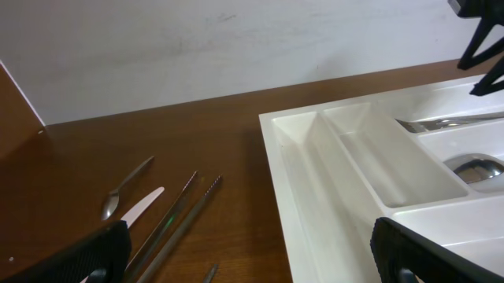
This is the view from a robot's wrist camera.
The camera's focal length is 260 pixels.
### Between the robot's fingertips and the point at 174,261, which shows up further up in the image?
the robot's fingertips

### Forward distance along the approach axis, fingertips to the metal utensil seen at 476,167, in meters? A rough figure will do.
0.19

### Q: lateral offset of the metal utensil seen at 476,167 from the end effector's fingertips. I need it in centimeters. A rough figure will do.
right: 27

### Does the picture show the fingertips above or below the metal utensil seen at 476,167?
below

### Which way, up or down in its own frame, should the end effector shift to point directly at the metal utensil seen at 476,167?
down

